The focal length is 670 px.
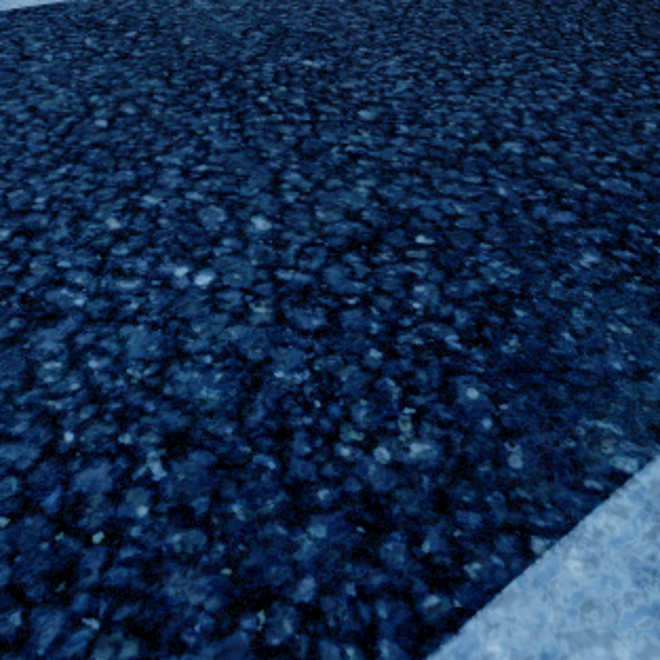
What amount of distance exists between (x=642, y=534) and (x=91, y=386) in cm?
89

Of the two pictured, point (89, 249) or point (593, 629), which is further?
point (89, 249)

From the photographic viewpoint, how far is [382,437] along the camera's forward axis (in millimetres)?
1182

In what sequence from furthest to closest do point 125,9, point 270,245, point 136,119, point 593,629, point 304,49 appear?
point 125,9, point 304,49, point 136,119, point 270,245, point 593,629

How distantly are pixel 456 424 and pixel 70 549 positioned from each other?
0.66 m

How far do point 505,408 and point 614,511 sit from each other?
8.8 inches

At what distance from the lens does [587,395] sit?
52.4 inches

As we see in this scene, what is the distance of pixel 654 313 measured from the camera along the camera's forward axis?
155cm

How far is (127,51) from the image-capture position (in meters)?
2.34

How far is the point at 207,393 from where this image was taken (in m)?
1.19

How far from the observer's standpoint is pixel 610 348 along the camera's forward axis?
1.44m

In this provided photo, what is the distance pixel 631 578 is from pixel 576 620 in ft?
0.39

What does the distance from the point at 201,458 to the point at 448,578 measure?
1.29ft

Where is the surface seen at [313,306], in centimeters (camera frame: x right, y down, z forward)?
(-4, -5, 140)

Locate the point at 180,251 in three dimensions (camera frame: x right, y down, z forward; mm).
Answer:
(-341, -178, 1479)

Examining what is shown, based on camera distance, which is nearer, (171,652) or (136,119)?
(171,652)

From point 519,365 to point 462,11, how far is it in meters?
2.30

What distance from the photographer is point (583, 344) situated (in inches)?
56.6

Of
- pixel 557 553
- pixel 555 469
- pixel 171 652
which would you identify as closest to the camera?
pixel 171 652

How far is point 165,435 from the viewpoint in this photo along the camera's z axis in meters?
1.11

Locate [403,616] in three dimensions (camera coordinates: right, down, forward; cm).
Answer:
(9, 37, 97)

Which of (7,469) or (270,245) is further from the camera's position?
(270,245)

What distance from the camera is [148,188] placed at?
1658 millimetres
